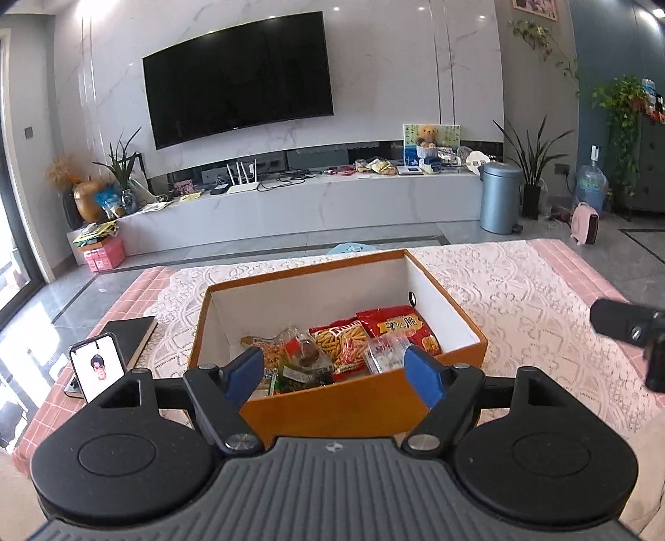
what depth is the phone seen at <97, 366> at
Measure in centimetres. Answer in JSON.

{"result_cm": 27.0}

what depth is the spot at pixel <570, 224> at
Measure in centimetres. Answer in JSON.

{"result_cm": 172.2}

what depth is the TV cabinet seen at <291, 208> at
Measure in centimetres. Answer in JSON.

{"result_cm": 182.4}

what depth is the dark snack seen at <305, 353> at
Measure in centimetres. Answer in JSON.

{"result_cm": 38.2}

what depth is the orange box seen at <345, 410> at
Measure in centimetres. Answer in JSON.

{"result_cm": 27.3}

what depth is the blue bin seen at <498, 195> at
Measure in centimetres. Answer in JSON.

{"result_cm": 156.5}

